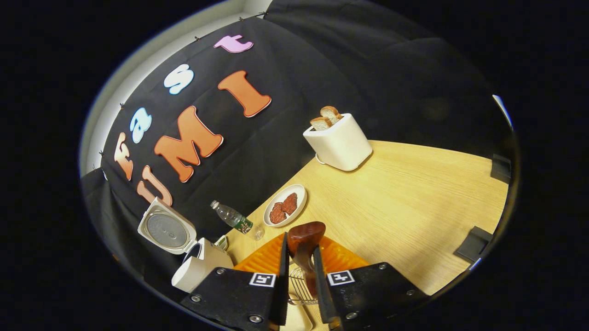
The point at (325, 271) is how far from the camera? (in millimeters) Reply in plain English.
Answer:
75 millimetres, roughly.
Which sits further from the lens, the point at (417, 147) or the point at (341, 265)? Reply in plain English.
Answer:
The point at (417, 147) is more distant.
Let me know the depth of the point at (371, 109). (in millimeters) Reply in plain English.
Answer:
The camera is 711 millimetres from the point at (371, 109).
The point at (404, 251) nearer to the lens than the point at (256, 274)? Yes or no?
Answer:
No
What's the camera depth reading for the point at (298, 110)? (in millimeters) Reply in plain English.
Answer:
It's 709 millimetres away.
